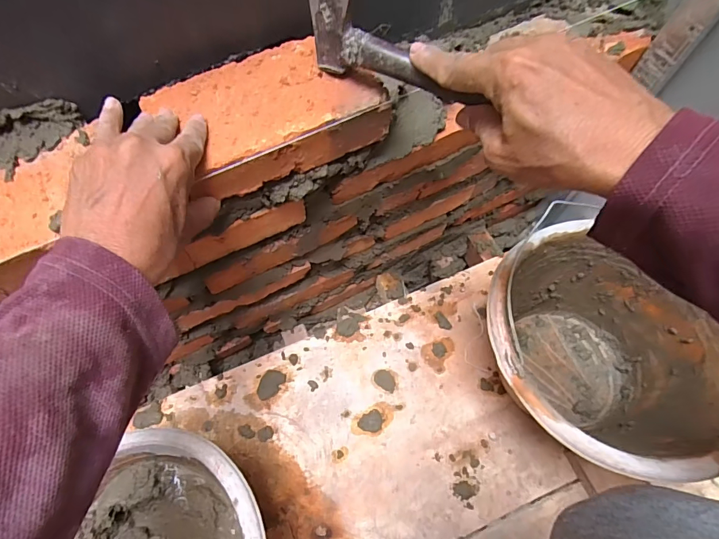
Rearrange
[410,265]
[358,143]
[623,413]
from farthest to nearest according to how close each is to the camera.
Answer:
1. [410,265]
2. [623,413]
3. [358,143]

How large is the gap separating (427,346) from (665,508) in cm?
40.2

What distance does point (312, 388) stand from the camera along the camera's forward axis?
0.568 metres

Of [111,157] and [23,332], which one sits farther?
[111,157]

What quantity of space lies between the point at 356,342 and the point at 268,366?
0.433ft

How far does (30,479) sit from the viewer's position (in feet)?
0.574

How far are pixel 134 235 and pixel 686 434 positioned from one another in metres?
0.538

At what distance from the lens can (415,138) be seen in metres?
0.417

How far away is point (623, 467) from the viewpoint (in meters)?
0.383

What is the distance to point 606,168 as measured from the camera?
218mm

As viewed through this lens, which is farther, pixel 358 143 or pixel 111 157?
pixel 358 143

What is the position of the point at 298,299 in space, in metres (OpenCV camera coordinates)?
(-0.091, 0.043, 0.585)

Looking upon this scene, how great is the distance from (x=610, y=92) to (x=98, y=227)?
28.4 centimetres

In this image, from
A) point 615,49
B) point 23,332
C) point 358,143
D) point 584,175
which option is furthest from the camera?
point 615,49

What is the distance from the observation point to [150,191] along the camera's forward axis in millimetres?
234

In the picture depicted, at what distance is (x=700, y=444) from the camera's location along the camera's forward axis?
0.413 m

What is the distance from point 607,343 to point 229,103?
55.9cm

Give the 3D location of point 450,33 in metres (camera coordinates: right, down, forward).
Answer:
(0.099, -0.266, 0.472)

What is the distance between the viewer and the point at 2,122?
0.296 m

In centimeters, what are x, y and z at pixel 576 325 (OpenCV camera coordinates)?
(29.7, 7.8, 60.3)

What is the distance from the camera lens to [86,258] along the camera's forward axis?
0.697 feet

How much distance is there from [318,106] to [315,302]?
0.345 meters

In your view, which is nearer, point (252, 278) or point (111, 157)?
point (111, 157)
